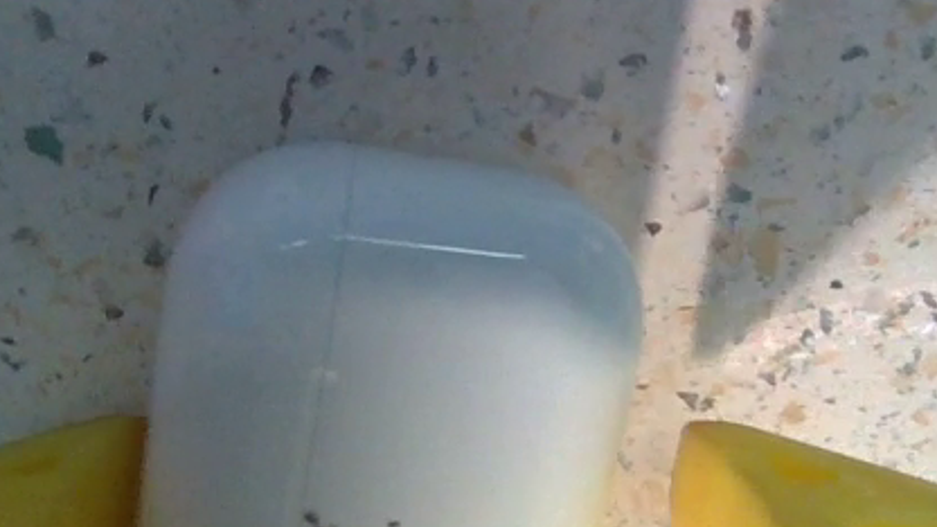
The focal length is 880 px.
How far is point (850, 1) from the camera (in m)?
0.092
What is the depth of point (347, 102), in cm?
9.0
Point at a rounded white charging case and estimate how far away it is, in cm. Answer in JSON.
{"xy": [397, 347], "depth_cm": 7.2}
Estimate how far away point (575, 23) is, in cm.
9.0
